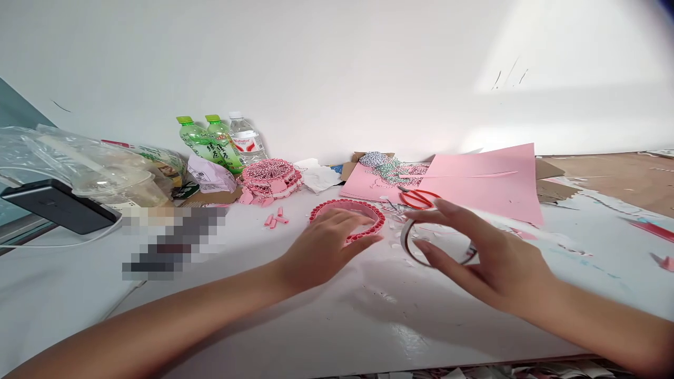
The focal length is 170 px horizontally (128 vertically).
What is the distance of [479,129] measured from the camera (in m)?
0.529

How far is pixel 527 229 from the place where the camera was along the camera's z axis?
0.163 metres

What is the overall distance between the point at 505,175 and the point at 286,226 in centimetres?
52.6

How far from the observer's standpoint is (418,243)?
0.140 m

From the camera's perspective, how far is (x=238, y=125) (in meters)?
0.412

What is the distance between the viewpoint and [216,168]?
37.4 cm

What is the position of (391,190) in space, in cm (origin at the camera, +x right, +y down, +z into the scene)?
(14.7, -0.3, 41.0)

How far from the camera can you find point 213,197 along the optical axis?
42.1cm

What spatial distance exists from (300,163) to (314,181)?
0.411ft

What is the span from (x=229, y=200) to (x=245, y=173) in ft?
0.305

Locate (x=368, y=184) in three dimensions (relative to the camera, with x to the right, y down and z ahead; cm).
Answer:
(9.7, -2.4, 44.3)

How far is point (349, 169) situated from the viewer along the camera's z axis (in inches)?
19.91

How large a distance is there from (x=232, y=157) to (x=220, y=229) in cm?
29.2

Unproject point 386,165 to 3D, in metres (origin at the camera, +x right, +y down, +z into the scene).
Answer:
(0.164, -0.104, 0.500)

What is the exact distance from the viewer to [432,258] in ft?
0.443

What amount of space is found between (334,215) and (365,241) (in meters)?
0.055

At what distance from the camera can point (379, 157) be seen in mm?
501

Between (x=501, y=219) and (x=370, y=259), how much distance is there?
17.0 centimetres
